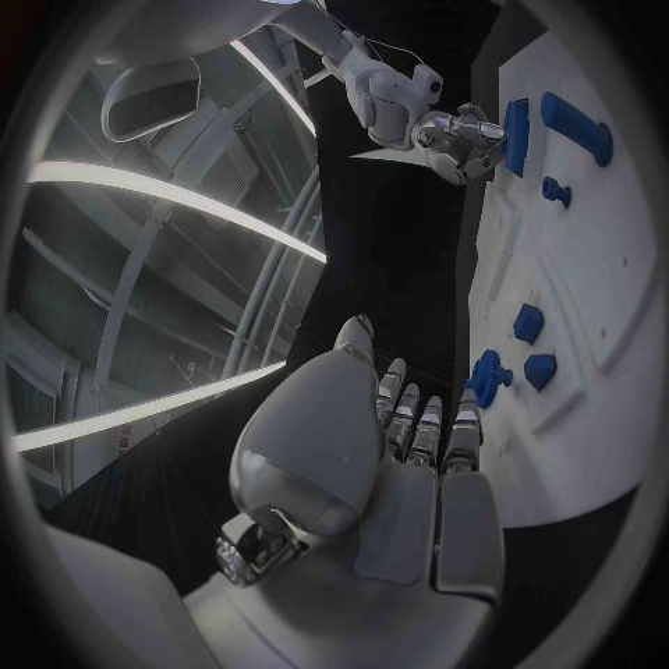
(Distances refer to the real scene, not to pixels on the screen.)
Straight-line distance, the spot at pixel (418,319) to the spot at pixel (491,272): 115 centimetres.
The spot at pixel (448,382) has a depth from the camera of 105 centimetres.
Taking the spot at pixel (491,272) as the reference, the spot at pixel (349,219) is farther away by 127 centimetres.
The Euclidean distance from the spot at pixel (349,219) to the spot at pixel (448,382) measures 126 centimetres.
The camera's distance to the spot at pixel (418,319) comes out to 128 centimetres.
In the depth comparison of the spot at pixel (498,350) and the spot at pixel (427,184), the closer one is the spot at pixel (498,350).
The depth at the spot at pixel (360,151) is 110 centimetres.
